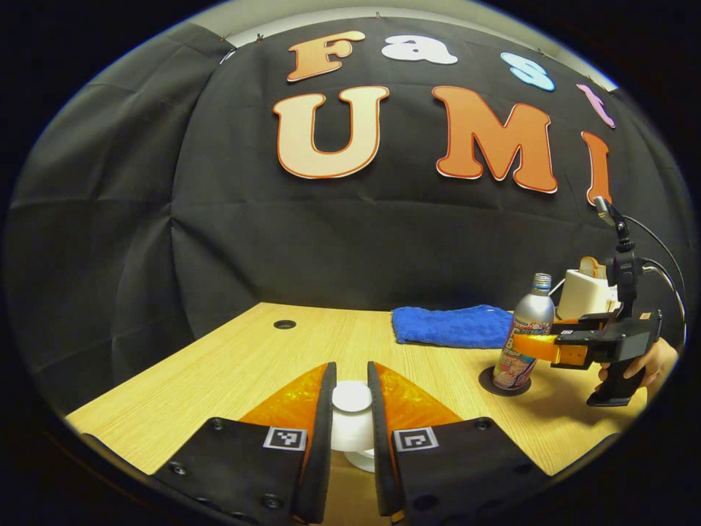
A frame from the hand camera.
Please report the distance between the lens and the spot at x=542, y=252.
approximately 0.503 m
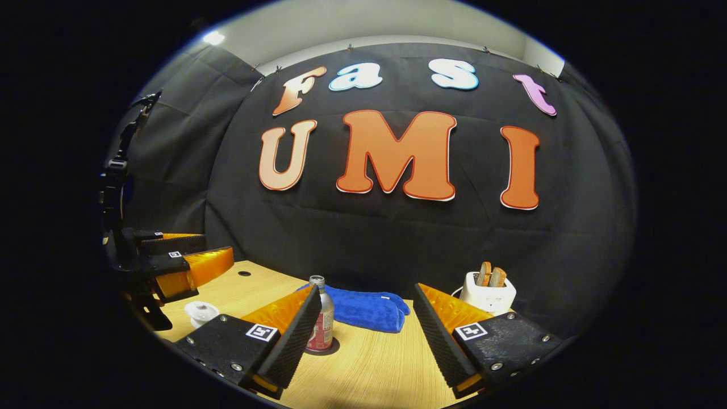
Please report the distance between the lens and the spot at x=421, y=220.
approximately 0.491 m
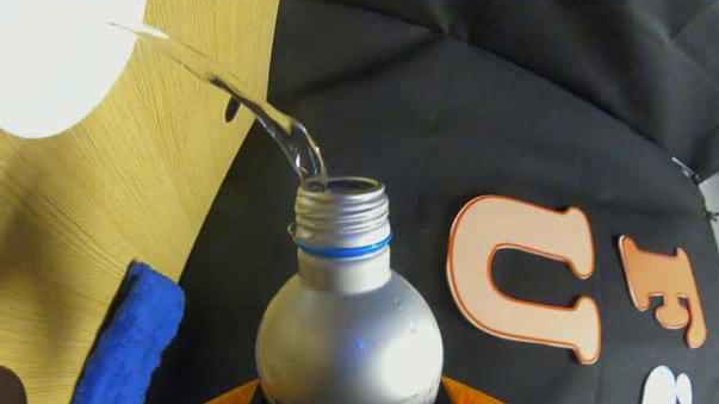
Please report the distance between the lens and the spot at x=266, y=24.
approximately 0.514 m
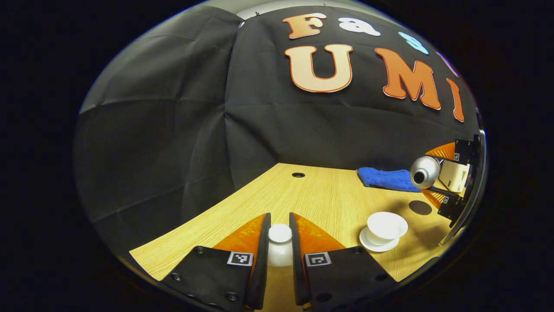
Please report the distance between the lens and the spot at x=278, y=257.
approximately 0.077 m
